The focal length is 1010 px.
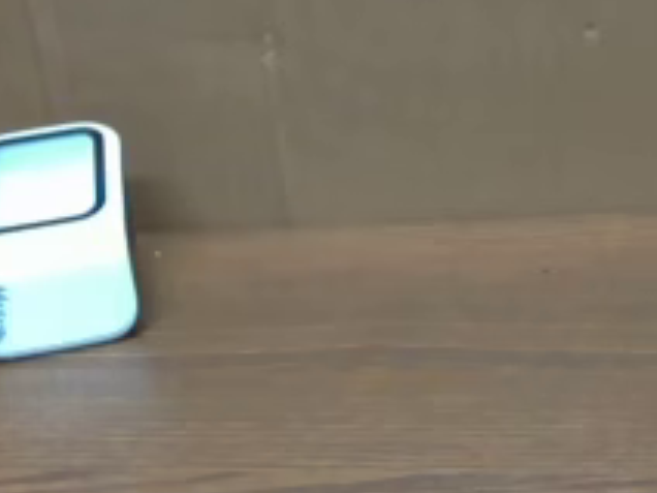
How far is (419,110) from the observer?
0.61 meters

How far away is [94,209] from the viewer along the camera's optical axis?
0.54 meters

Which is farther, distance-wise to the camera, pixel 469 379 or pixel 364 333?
pixel 364 333

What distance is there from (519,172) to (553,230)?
1.70 inches

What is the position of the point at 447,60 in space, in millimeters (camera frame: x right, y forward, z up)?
(71, 594, 110)

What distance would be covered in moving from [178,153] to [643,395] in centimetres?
34.8

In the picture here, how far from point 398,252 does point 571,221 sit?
0.11 m

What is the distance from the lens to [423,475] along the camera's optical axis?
40.4 centimetres

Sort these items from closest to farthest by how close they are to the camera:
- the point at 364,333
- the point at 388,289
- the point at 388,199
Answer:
the point at 364,333 → the point at 388,289 → the point at 388,199

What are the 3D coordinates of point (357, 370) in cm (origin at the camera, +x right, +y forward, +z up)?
(1.5, 48.6, -6.0)

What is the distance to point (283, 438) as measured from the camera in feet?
1.45

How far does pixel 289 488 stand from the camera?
409mm

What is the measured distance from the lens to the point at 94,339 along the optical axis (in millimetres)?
540

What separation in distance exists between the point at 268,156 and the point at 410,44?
0.12 metres

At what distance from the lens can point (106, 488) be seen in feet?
1.40

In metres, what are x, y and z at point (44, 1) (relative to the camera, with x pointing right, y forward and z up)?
(-0.175, 0.633, 0.152)

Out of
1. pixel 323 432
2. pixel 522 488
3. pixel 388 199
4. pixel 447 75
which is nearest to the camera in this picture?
pixel 522 488

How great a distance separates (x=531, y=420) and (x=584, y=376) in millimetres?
41

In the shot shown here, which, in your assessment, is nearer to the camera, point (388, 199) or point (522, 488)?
point (522, 488)

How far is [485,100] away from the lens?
601 millimetres

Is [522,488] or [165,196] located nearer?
[522,488]

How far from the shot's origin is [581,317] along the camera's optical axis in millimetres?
502

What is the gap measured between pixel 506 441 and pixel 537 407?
1.08 inches
